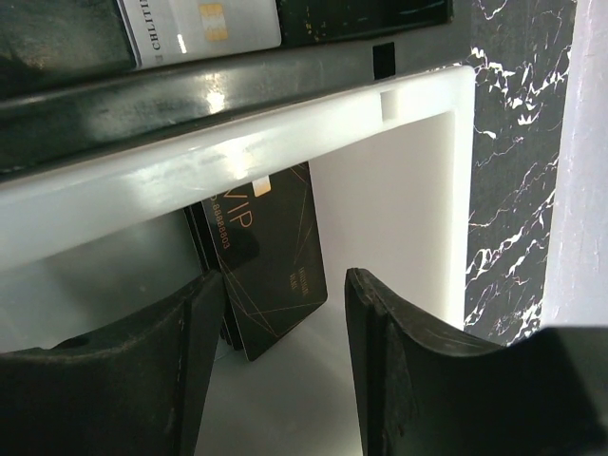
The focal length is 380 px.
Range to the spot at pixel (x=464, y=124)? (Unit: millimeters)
about 104 millimeters
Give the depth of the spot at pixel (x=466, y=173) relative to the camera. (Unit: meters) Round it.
about 0.11 meters
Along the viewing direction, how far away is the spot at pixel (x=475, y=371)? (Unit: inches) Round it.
about 2 inches
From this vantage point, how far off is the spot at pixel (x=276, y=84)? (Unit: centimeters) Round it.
about 7 centimeters
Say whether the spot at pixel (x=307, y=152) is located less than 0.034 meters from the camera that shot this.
no
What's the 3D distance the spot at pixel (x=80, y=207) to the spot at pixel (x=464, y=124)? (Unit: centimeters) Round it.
about 10 centimeters
